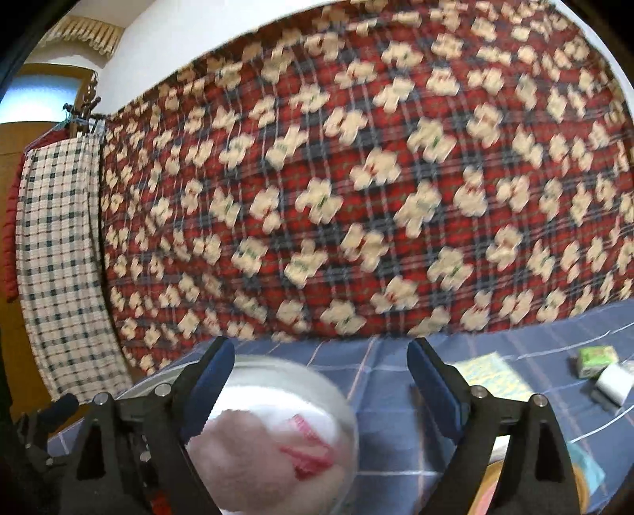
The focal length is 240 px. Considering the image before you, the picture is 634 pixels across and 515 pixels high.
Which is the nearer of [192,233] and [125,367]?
[192,233]

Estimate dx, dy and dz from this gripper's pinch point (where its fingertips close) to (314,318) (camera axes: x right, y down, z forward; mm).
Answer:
(-12, 46, 313)

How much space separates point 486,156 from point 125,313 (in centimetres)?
103.2

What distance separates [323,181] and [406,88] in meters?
0.230

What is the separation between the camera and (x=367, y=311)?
0.409 m

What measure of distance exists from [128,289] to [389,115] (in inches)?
33.49

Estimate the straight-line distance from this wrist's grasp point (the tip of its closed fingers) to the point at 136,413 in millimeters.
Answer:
99

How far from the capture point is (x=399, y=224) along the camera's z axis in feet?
1.166

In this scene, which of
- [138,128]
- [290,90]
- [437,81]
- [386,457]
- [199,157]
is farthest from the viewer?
[138,128]

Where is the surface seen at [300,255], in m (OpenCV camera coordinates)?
(-0.032, -0.029, 0.413)

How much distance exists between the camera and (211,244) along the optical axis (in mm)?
459

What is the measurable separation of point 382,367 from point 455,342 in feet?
0.450

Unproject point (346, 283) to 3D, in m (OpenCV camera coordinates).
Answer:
(0.045, 0.017, 0.403)

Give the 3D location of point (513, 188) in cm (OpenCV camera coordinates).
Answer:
(32.2, -14.1, 29.2)

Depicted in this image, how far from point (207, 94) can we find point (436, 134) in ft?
1.619

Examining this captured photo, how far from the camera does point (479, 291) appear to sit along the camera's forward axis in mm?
352

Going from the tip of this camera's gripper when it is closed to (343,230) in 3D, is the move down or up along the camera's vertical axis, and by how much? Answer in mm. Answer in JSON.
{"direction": "up", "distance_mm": 103}

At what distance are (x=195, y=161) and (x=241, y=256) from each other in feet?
0.778

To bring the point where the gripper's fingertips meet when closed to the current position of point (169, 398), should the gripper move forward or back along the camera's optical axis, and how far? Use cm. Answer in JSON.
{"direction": "back", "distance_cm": 6.5}

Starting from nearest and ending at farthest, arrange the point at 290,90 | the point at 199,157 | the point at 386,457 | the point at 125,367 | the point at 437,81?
1. the point at 386,457
2. the point at 437,81
3. the point at 290,90
4. the point at 199,157
5. the point at 125,367

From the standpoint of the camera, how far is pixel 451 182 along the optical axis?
319mm

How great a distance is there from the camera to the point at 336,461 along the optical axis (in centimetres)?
14.7

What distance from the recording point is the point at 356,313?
41.6cm

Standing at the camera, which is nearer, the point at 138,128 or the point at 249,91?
the point at 249,91

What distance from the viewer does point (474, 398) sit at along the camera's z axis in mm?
64

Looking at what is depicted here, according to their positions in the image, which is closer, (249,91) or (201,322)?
(249,91)

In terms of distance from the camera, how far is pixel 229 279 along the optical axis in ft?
1.542
